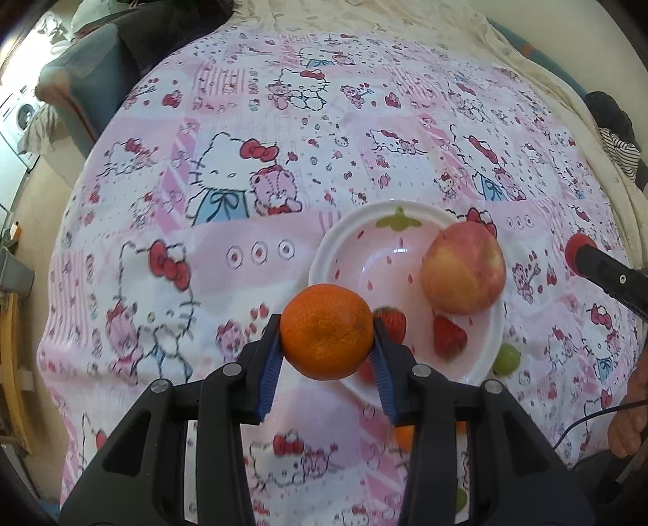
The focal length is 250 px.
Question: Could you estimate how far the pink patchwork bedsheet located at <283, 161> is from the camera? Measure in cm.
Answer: 24.3 cm

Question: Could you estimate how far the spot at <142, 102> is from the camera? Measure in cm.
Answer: 20.9 cm

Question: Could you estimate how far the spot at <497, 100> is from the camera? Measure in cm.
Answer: 39.2 cm

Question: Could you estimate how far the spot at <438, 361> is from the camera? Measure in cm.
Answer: 20.1 cm

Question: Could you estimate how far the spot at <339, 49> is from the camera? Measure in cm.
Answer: 39.8 cm

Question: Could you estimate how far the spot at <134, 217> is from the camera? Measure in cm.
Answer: 18.1 cm

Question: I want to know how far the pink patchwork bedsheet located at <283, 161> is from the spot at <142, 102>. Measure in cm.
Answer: 22.3 cm

